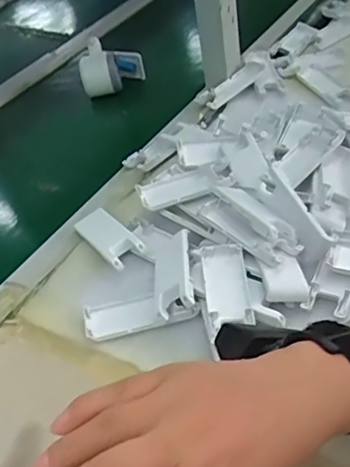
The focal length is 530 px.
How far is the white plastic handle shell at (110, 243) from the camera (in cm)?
56.5
